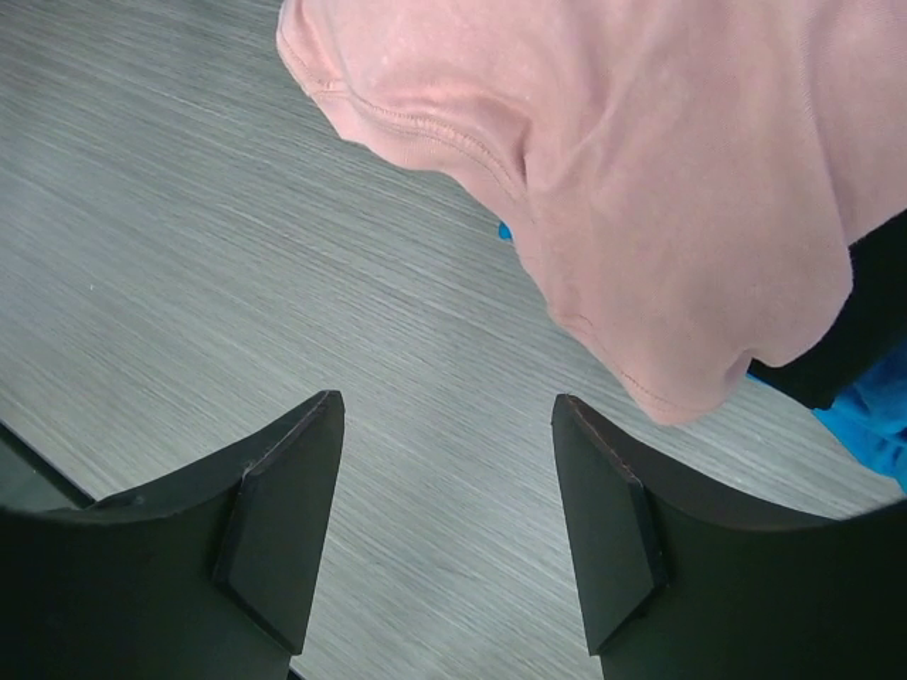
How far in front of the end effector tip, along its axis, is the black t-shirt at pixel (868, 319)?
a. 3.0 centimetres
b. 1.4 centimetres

a

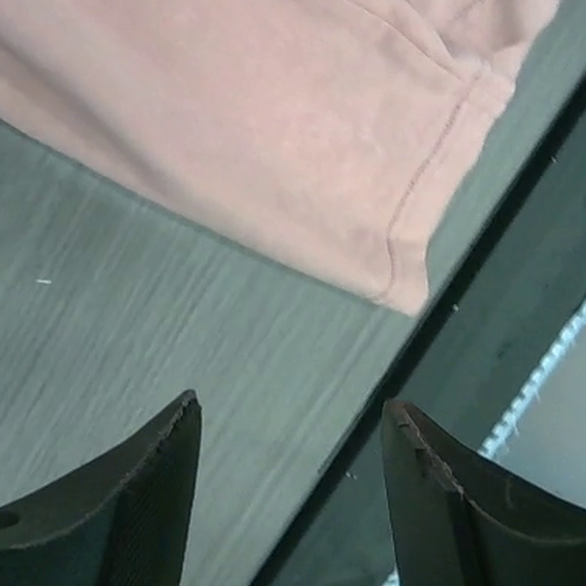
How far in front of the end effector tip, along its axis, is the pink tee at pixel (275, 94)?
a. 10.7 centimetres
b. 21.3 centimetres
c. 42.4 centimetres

a

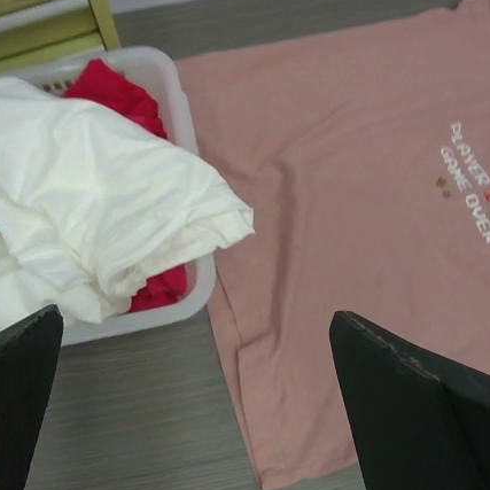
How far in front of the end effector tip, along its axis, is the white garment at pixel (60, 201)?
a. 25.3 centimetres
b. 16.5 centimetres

b

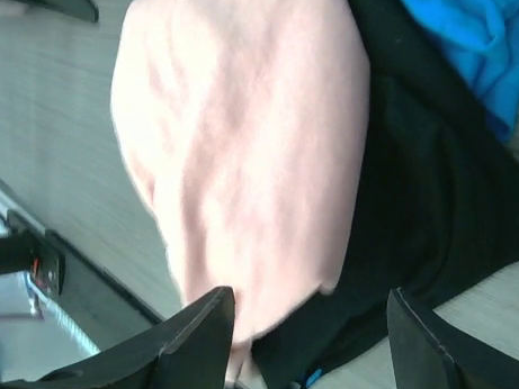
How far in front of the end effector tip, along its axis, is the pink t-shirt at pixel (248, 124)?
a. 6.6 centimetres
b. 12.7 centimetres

b

